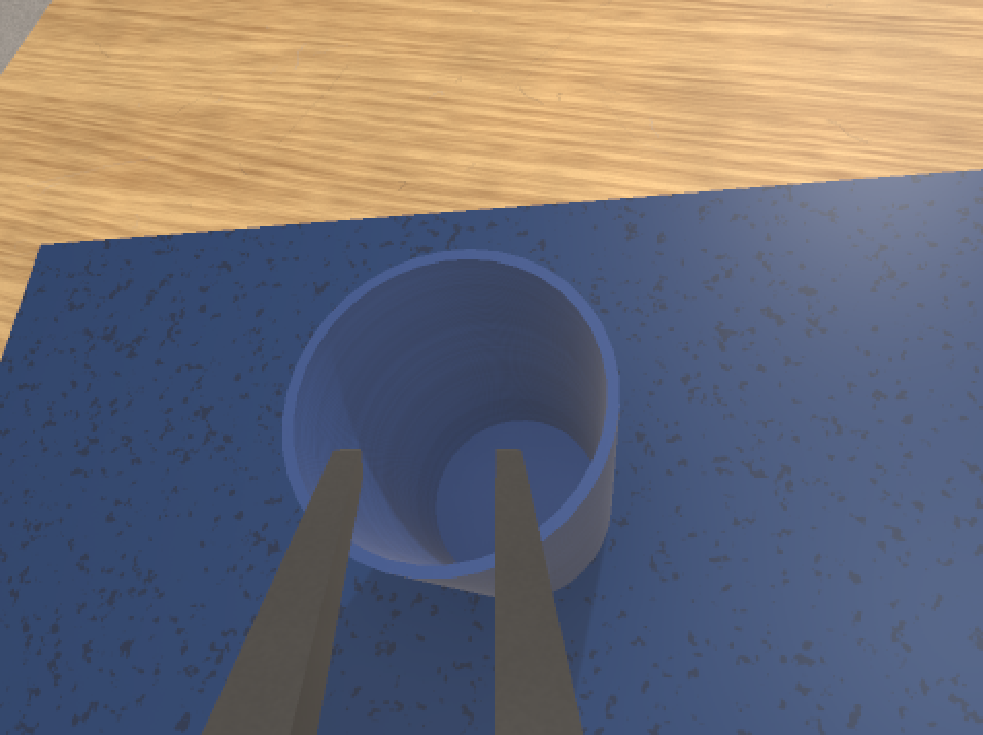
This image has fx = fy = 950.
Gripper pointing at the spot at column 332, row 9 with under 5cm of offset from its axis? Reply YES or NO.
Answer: NO
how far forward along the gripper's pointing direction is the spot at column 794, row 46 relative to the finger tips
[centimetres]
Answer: about 26cm
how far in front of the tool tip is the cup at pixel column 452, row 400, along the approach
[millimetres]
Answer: about 140mm
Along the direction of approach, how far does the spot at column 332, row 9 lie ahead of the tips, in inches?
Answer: about 13in
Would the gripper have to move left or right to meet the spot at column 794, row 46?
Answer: right
